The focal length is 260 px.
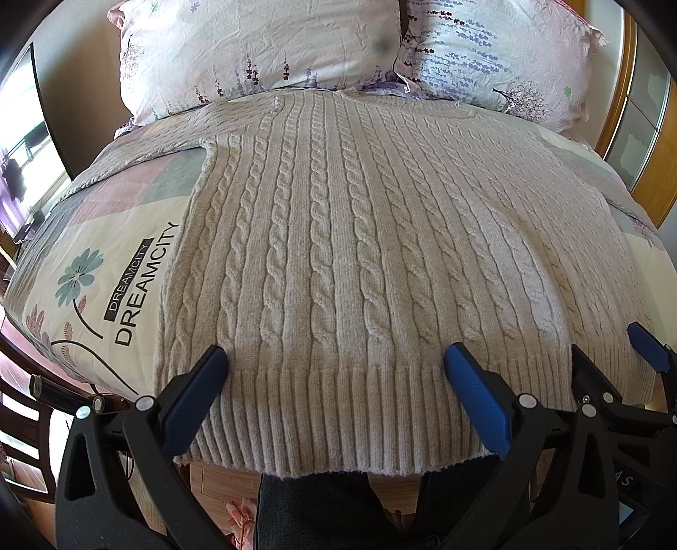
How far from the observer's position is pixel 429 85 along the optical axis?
0.33 metres

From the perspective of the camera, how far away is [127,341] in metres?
0.11

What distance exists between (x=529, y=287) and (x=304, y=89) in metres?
0.41

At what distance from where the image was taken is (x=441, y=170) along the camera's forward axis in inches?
7.81

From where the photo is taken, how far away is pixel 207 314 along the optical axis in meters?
0.12

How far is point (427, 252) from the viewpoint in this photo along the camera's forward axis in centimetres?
14.5

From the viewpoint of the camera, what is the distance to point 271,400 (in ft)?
0.33

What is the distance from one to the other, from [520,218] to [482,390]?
0.16 meters

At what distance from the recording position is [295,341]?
0.12 meters

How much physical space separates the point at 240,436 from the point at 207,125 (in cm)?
34.7

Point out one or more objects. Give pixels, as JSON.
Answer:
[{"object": "patterned quilt", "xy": [105, 270]}, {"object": "beige cable-knit sweater", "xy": [338, 237]}]

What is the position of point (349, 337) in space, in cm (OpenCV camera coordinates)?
(0.5, 2.7, 11.7)

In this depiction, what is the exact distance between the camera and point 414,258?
14.3 cm

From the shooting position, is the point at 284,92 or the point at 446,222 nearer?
the point at 446,222

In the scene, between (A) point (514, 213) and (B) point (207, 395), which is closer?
(B) point (207, 395)

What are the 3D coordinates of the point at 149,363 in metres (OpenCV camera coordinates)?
(-0.101, 0.045, 0.106)

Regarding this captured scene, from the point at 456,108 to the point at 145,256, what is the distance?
45.1 centimetres
